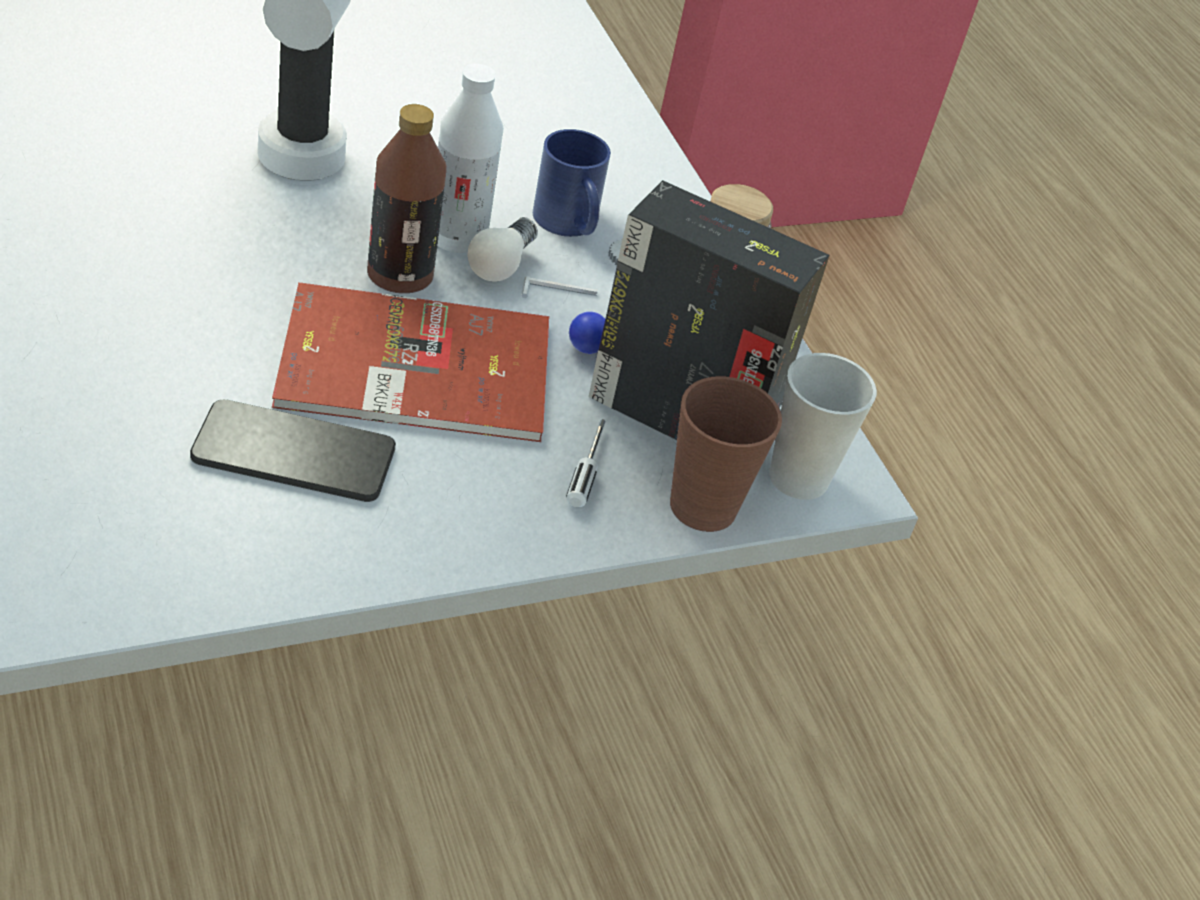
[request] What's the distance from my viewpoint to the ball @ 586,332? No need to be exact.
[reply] ~1.5m
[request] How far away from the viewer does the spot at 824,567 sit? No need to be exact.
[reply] ~2.4m
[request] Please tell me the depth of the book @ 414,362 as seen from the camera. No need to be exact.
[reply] ~1.5m
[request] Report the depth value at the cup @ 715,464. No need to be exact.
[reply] ~1.3m
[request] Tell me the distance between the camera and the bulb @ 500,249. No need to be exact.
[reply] ~1.5m
